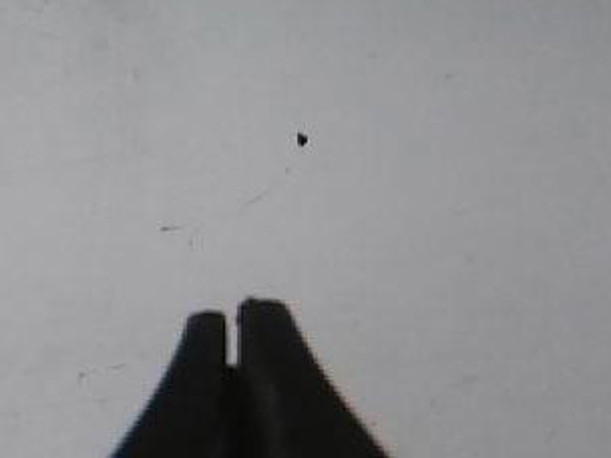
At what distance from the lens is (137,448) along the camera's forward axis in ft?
0.277

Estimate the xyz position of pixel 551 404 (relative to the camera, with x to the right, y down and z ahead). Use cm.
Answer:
(7.7, 5.4, 32.8)

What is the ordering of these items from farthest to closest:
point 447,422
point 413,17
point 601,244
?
point 413,17, point 601,244, point 447,422

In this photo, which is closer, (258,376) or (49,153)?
(258,376)

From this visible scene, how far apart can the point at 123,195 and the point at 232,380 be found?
260mm

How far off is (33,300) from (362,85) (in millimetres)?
141

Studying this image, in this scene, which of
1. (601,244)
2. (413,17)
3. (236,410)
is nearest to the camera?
(236,410)

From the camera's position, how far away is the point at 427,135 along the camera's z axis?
359 mm

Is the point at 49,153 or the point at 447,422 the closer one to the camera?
the point at 447,422

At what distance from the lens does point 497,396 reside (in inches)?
12.91

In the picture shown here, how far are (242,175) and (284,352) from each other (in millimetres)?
253

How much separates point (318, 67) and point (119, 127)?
0.254 feet

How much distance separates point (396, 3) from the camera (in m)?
0.377

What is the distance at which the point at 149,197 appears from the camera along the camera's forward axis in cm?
34.9

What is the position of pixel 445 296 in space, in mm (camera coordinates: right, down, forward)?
(46, 22, 339)

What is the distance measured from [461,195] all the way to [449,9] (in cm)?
7.6

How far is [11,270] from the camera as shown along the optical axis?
0.339 m

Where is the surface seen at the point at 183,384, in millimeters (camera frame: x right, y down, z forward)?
(-11, 15, 95)

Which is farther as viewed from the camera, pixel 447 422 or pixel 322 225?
pixel 322 225

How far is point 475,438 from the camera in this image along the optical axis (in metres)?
0.323

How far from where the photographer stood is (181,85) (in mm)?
364

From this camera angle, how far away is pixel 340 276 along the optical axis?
0.340m

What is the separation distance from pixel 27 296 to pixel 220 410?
260 mm
